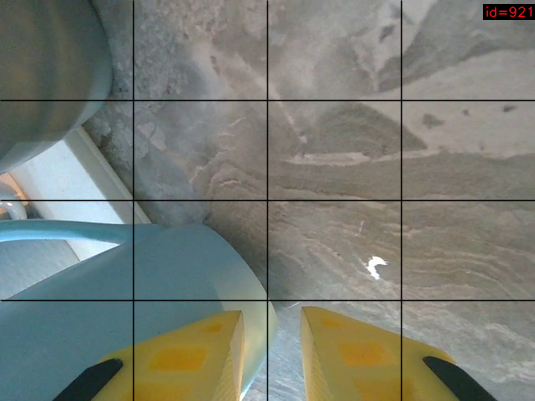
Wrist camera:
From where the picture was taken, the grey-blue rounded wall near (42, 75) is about 9.9 centimetres away.
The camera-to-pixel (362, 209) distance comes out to 8.9 centimetres.
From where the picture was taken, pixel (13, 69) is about 9.1 centimetres away.
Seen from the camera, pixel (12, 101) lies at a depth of 9.4 centimetres.
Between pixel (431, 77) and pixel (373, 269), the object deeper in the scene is pixel (373, 269).
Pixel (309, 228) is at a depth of 10.5 centimetres.
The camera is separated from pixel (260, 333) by 11.2 centimetres.
